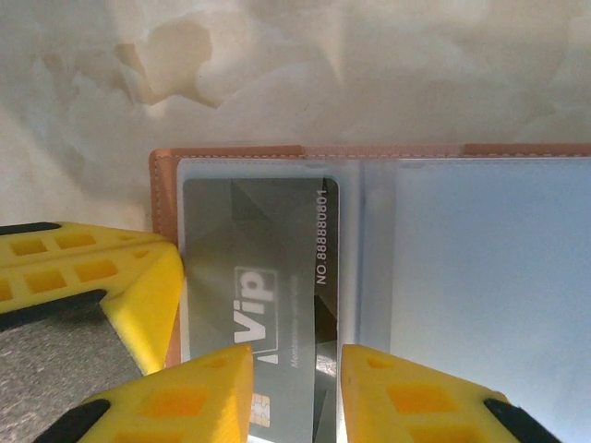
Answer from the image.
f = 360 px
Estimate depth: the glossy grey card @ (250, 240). 0.113 m
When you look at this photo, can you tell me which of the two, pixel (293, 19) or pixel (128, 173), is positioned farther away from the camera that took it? pixel (128, 173)
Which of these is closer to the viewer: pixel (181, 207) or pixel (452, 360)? pixel (452, 360)
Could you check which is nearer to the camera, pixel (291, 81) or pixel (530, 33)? pixel (530, 33)
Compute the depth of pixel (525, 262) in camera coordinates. 0.088 m
